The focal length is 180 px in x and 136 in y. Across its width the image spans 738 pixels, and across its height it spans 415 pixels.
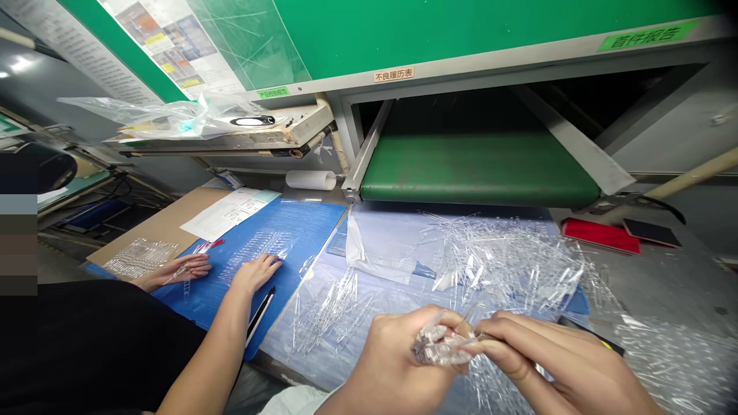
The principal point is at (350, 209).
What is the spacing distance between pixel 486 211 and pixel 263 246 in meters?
0.627

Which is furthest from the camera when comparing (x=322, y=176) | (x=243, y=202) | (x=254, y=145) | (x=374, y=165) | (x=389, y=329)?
(x=243, y=202)

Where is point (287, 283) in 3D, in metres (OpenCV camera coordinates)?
(-0.149, 0.231, 0.430)

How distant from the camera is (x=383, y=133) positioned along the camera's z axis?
2.012 feet

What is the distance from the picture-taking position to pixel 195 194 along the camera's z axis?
2.817 feet

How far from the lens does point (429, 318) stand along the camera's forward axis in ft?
0.421

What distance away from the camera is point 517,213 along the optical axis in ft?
1.493

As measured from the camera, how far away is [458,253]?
1.284ft

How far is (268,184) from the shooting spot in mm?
777

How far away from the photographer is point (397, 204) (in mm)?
548

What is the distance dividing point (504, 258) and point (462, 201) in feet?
0.539

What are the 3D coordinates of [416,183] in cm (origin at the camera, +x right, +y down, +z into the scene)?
(14.7, -7.9, 40.7)

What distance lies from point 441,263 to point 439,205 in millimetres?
221

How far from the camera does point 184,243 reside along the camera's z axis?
901 mm

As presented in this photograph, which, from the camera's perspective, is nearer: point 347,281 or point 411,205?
point 347,281

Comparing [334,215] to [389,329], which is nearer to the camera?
[389,329]

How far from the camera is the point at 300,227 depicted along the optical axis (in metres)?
0.557

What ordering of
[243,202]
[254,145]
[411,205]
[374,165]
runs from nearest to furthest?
[254,145] → [374,165] → [411,205] → [243,202]

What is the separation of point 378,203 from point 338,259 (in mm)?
247

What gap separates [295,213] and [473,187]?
0.500 metres

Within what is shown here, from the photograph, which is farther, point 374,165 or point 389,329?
point 374,165

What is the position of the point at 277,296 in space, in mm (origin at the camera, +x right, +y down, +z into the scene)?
(-167, 262, 411)

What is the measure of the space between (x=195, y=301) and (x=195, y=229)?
12.90 inches
